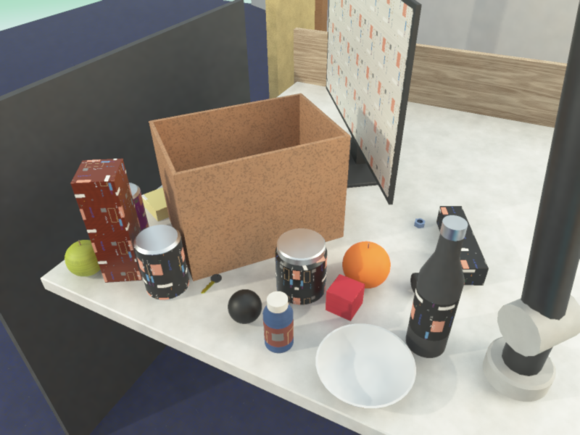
1. what is distance of the can at 162,262 to the camera
I need it in m. Tell me briefly.
It's roughly 0.749 m from the lens.
2. From the viewpoint of this shot, is the box at 109,217 under 0.48 m away? (yes/no)
No.
3. Say the depth of the block at 344,297. I need it in m. Tell me briefly.
The depth is 0.742 m.
